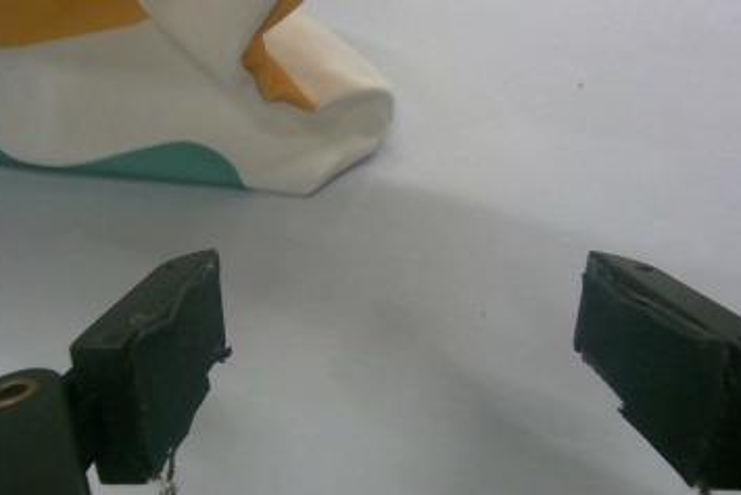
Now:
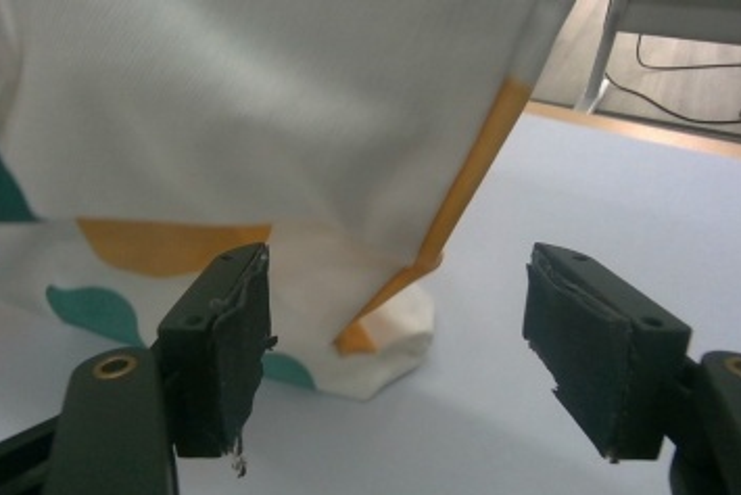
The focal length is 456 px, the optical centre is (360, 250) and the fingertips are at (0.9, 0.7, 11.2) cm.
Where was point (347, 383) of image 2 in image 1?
[283, 174]
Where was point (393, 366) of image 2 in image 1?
[343, 149]
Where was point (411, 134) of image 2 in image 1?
out of view
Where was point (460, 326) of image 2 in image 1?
[426, 109]
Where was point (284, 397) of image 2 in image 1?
[203, 203]
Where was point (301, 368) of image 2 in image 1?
[221, 160]
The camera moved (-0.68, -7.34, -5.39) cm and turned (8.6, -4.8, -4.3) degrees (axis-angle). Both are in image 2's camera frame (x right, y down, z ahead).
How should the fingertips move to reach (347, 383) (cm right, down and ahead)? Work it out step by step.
Match in image 1: (283, 174)
Lens distortion: small
Corrected for the turn = (283, 174) rotated by (-8.6, 4.8, 4.3) degrees = (326, 240)
Disparity in y = 240 - 383 = -143 px
Pixels from centre = 240 - 250 = -10 px
Depth = (focal length * move down - pixels from centre * move ahead) / disparity = (456 * (-7.34) - (-10) * (-5.39)) / (-143) = (-3347.04 - 53.9) / (-143) = -3400.94 / (-143) = 23.8 cm
Right of the camera = (x - centre x) * depth / focal length = (347 - 360) * 23.8 / 456 = -0.7 cm
Down from the camera = (y - centre y) * depth / focal length = (383 - 250) * 23.8 / 456 = 6.9 cm
Offset = (right, down, depth) - fingertips = (-0.7, 6.9, 23.8) - (0.9, 0.7, 11.2) = (-1.6, 6.2, 12.6) cm
Is that point where the fingertips would close? no
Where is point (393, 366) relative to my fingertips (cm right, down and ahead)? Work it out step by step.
Match in image 1: (343, 149)
Lens distortion: small
Corrected for the turn = (343, 149) rotated by (-8.6, 4.8, 4.3) degrees = (386, 219)
Disparity in y = 219 - 366 = -147 px
Pixels from centre = 219 - 250 = -31 px
Depth = (focal length * move down - pixels from centre * move ahead) / disparity = (456 * (-7.34) - (-31) * (-5.39)) / (-147) = (-3347.04 - 167.09) / (-147) = -3514.13 / (-147) = 23.9 cm
Right of the camera = (x - centre x) * depth / focal length = (393 - 360) * 23.9 / 456 = 1.7 cm
Down from the camera = (y - centre y) * depth / focal length = (366 - 250) * 23.9 / 456 = 6.1 cm
Offset = (right, down, depth) - fingertips = (1.7, 6.1, 23.9) - (0.9, 0.7, 11.2) = (0.8, 5.4, 12.7) cm
Is that point where the fingertips would close? no
